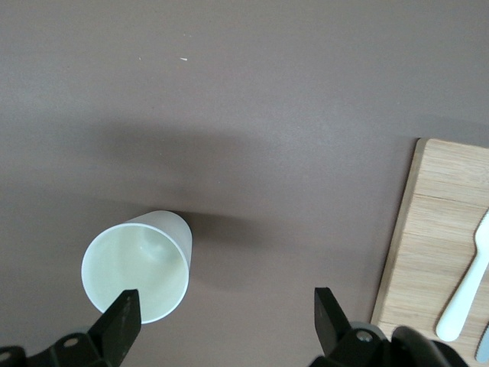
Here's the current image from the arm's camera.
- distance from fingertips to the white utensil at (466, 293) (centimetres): 25.6
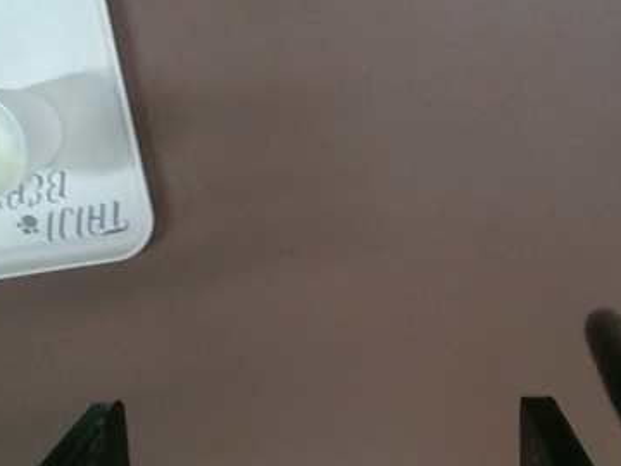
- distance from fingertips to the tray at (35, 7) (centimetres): 41.4
